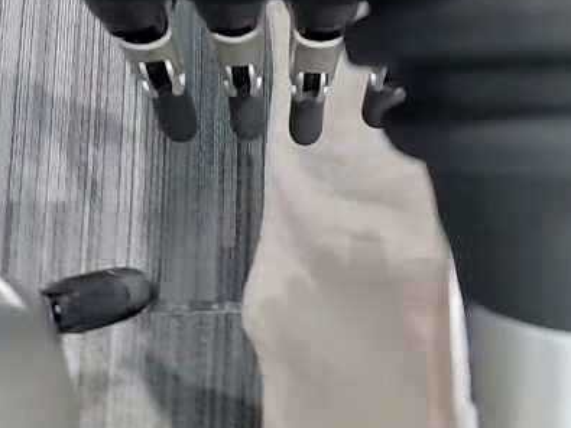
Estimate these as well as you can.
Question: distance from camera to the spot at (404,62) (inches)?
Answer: 2.4in, roughly.

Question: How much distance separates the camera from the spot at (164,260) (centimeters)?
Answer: 56.9cm.

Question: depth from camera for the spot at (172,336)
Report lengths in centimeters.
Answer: Approximately 57.6cm.

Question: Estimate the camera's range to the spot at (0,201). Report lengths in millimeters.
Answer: Close to 509mm.

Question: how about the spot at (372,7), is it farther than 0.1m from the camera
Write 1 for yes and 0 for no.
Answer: 0

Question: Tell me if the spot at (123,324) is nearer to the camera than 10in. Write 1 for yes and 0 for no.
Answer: 0

